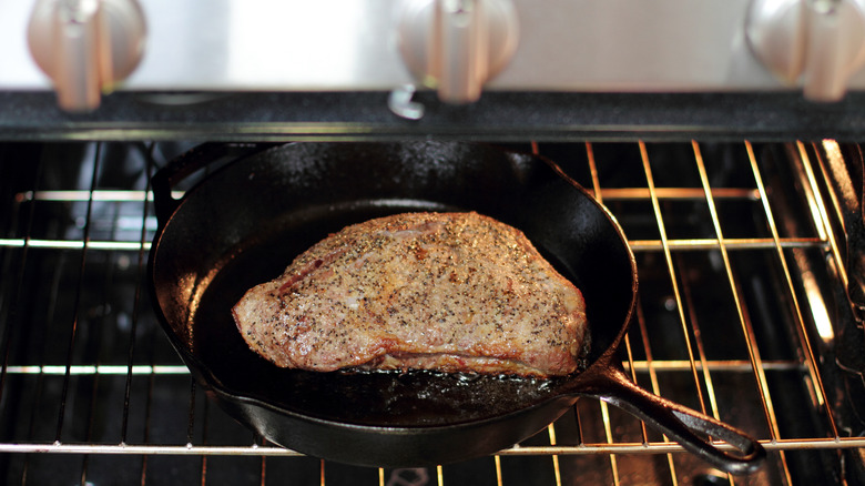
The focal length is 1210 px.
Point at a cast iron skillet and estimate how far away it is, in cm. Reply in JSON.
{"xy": [393, 404], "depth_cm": 74.4}
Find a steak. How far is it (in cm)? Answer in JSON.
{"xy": [418, 302], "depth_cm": 76.9}
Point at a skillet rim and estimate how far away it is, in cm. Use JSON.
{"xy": [257, 401], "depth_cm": 66.6}
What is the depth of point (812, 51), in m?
0.552
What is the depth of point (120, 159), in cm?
98.6
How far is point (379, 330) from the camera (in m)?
0.760
